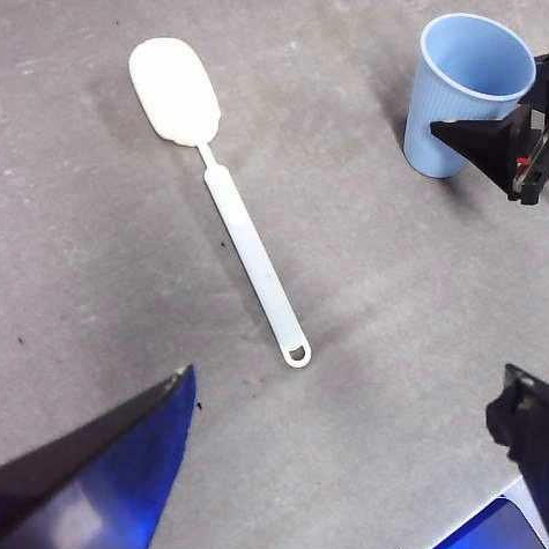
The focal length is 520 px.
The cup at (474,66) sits 0.354 metres from the gripper's fingertips.
